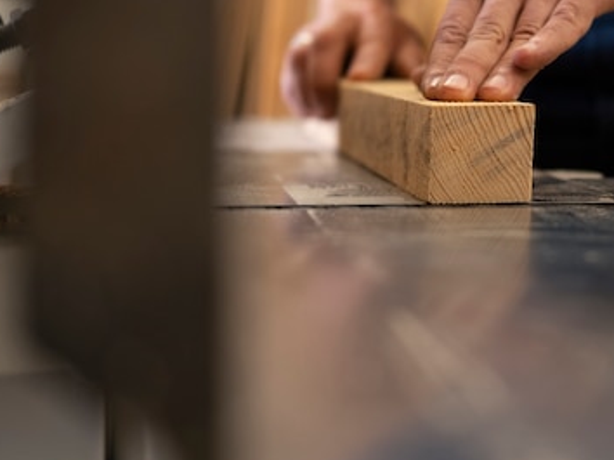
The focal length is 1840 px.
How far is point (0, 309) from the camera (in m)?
0.762
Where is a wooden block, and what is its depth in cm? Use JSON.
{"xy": [439, 143], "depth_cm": 87.8}
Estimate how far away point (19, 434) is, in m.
0.795
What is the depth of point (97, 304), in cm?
53.2
